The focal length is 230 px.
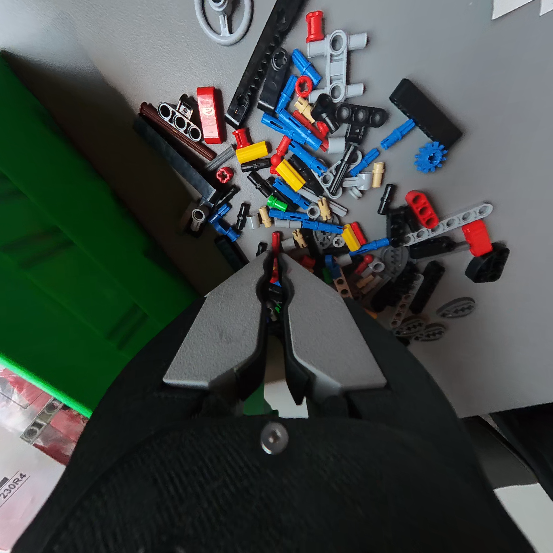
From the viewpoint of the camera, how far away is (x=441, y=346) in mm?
188

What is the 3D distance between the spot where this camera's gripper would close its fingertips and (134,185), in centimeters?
9.5

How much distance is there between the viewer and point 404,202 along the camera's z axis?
13.2cm

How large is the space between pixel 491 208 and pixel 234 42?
15.2 centimetres

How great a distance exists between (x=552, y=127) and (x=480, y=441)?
1.245 ft

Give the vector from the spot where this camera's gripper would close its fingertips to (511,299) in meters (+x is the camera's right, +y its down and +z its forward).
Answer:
(0.163, 0.031, 0.008)

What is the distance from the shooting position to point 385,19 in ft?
0.314

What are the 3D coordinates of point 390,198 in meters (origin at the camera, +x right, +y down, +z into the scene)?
(0.063, -0.043, 0.128)

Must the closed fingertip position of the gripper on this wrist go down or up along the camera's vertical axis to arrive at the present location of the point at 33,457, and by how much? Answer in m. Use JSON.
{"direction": "down", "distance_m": 0.112}

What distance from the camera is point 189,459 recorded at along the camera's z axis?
1.83 inches

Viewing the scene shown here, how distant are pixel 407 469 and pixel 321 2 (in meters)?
0.158

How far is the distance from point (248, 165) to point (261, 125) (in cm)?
2.0

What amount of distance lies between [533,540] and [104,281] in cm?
109.7

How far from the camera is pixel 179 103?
0.110 m

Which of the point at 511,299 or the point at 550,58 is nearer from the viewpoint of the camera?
the point at 550,58

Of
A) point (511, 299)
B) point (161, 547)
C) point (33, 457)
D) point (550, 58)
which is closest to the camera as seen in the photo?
point (161, 547)

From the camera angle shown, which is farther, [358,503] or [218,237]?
[218,237]

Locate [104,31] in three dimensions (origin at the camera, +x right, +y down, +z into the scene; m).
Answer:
(-0.078, -0.111, 0.105)

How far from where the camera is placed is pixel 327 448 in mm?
48

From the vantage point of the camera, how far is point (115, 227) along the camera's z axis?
5.15 inches

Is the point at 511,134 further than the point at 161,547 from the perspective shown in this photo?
Yes

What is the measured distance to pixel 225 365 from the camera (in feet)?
0.226

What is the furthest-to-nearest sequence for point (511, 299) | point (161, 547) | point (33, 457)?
point (511, 299), point (33, 457), point (161, 547)

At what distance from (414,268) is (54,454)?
0.239 m

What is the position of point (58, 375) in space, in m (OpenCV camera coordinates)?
(-0.072, 0.033, 0.077)

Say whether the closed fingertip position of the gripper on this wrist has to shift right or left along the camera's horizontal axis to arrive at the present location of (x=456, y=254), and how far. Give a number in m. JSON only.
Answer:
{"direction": "right", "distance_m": 0.114}

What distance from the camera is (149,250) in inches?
5.80
